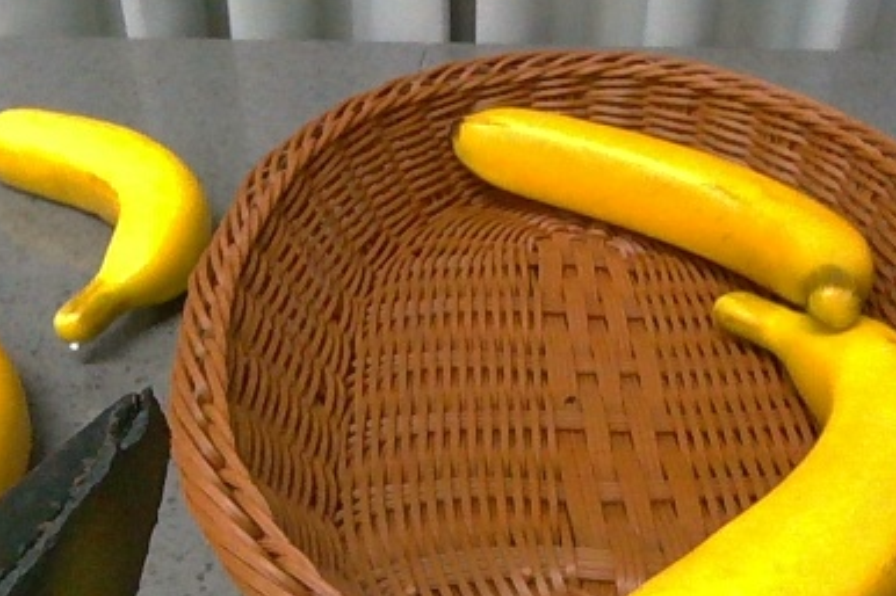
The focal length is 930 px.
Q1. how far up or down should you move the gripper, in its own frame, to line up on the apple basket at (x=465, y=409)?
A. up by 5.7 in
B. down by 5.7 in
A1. B

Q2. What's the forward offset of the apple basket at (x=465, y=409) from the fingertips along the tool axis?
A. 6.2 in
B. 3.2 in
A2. A

